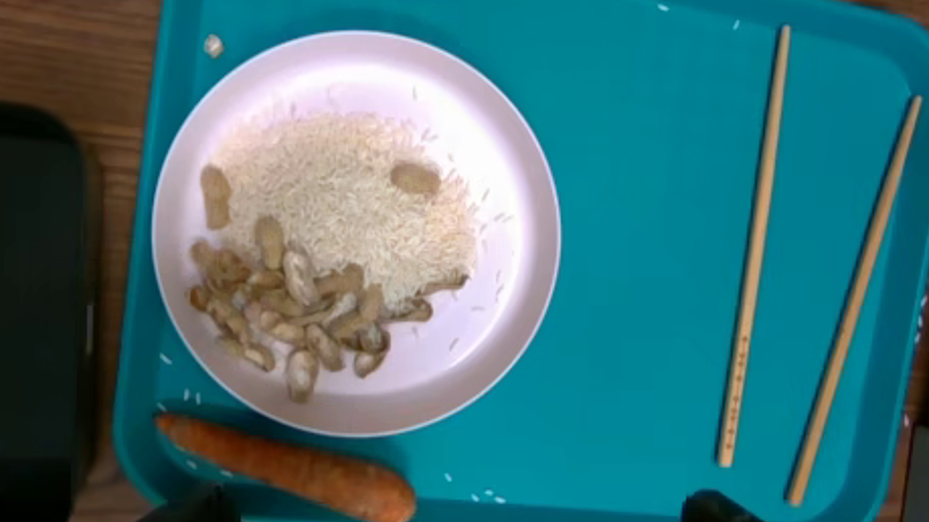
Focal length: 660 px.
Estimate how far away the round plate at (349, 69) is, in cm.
30.3
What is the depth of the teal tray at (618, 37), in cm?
34.4
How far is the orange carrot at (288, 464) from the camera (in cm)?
30.7
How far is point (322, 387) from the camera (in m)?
0.319
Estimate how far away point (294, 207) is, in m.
0.302
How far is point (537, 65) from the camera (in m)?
0.330
